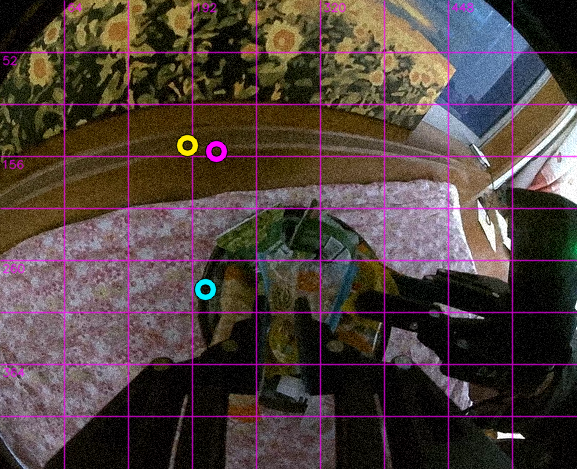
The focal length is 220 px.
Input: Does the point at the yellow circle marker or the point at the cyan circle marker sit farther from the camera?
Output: point at the cyan circle marker
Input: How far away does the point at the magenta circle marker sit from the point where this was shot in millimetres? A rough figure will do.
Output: 135
